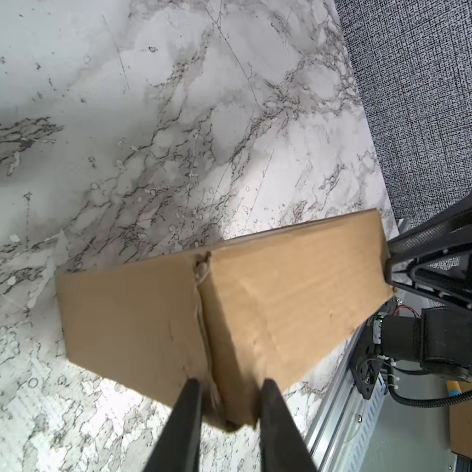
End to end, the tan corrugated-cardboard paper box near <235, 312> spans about 0.17 metres.
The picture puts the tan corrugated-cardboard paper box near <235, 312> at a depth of 0.09 metres.
